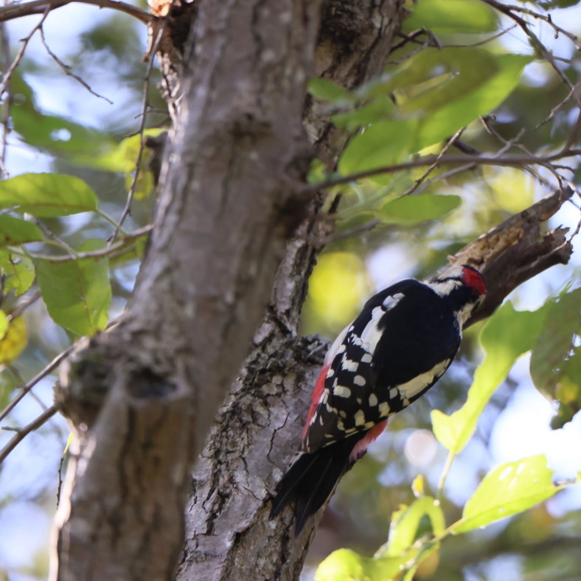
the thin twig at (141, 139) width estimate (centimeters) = 0.3
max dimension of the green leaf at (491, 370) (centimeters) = 9.3
